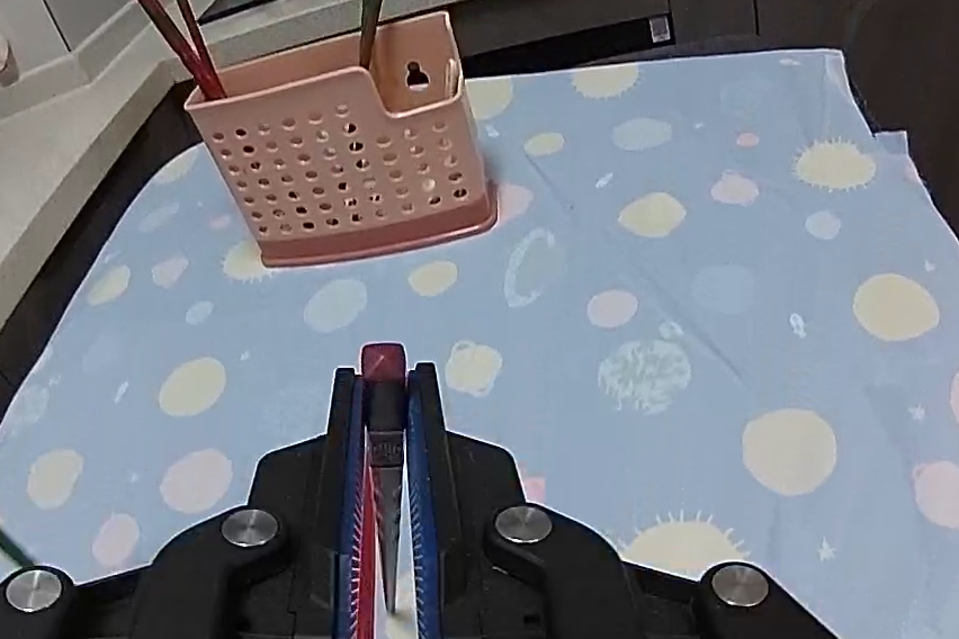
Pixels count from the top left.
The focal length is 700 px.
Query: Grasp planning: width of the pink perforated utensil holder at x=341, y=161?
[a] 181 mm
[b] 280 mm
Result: a
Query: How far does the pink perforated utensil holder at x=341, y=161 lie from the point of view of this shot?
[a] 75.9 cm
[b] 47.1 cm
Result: b
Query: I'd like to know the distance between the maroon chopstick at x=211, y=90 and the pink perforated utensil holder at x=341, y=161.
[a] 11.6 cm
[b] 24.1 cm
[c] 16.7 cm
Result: a
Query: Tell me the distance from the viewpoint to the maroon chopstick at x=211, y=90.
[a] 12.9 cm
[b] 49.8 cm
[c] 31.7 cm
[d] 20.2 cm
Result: b
